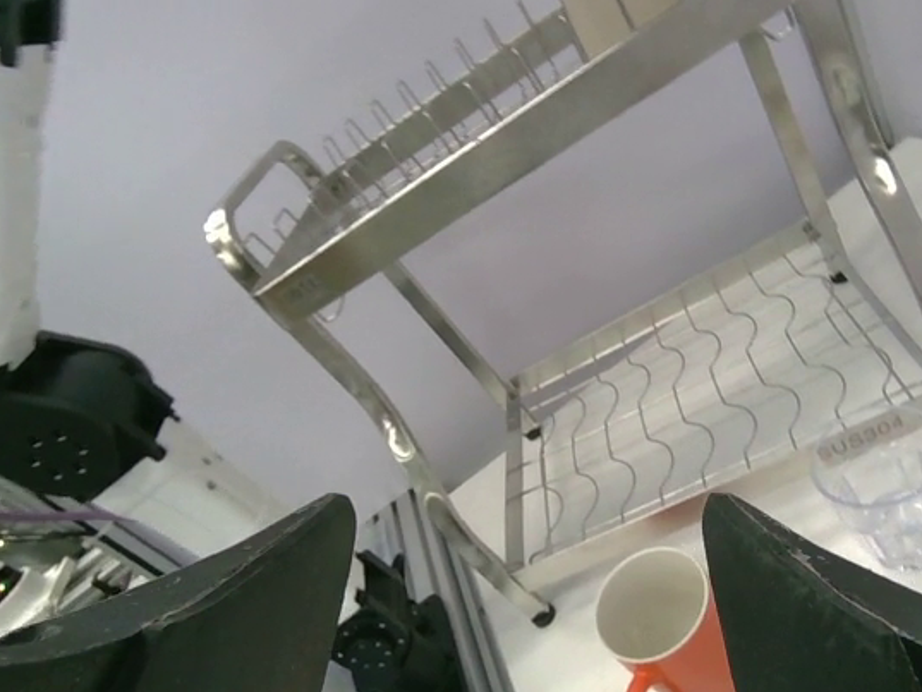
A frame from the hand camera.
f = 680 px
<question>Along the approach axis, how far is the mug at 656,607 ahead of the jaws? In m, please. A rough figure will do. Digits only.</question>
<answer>0.12</answer>
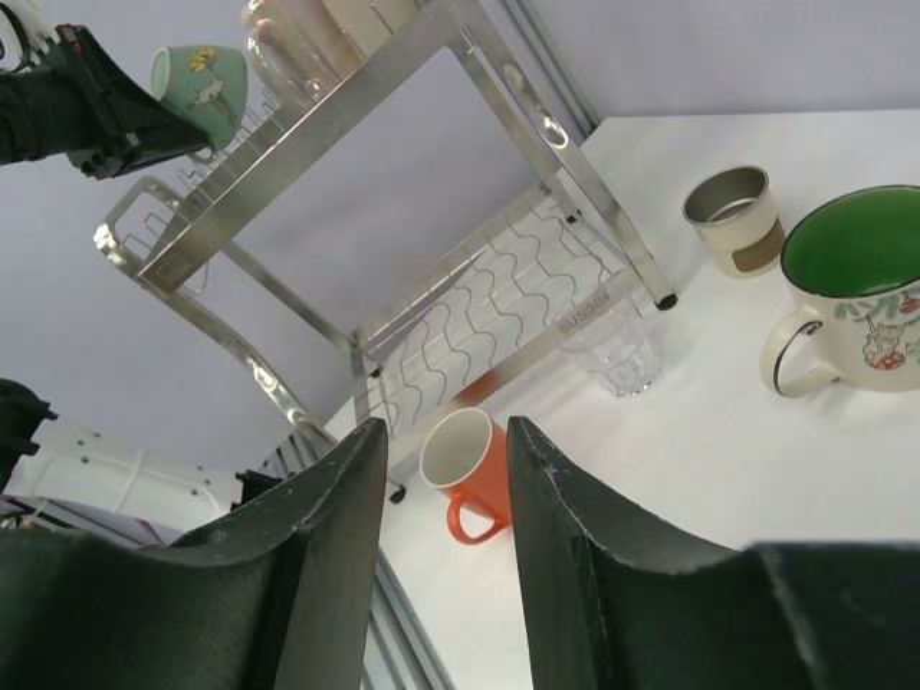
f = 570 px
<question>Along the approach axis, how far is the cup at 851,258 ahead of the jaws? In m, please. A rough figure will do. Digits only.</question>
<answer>0.25</answer>
